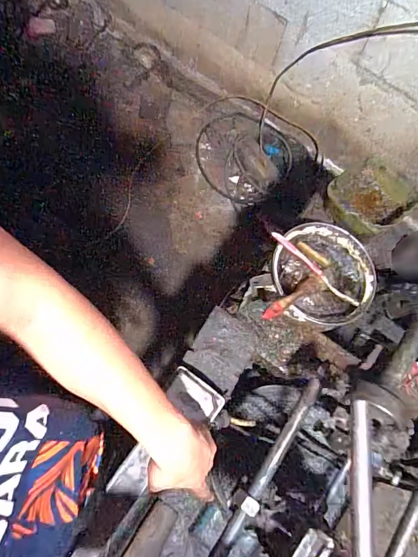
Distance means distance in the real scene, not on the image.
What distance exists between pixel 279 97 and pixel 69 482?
1.47m

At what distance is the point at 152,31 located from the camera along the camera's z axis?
1684mm

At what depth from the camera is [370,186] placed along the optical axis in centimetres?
77.2

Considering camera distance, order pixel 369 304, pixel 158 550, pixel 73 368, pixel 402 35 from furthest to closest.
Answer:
pixel 402 35, pixel 158 550, pixel 369 304, pixel 73 368

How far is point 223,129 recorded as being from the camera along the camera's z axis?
63.81 inches

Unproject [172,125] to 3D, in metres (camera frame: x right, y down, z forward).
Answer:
(-0.153, -0.648, 1.656)

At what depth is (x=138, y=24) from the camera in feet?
5.60

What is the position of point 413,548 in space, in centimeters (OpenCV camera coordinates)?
(32.0, 42.3, 61.2)

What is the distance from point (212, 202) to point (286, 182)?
0.30 m

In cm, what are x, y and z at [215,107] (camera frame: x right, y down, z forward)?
(2.7, -72.3, 165.1)

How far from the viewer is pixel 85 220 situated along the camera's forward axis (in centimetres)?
147.3

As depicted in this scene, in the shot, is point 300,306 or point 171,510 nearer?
point 300,306

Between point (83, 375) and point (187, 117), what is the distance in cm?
150.2

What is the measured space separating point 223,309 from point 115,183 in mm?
1091

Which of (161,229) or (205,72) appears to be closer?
(161,229)

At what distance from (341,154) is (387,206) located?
0.83 meters

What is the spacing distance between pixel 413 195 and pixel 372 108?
0.74 meters

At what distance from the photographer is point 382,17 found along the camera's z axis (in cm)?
106.8

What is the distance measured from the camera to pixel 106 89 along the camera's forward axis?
67.33 inches

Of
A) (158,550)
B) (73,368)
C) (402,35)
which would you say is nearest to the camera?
(73,368)

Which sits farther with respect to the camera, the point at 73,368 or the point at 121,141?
the point at 121,141

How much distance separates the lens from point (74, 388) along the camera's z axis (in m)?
0.37

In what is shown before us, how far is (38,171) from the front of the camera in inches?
59.97
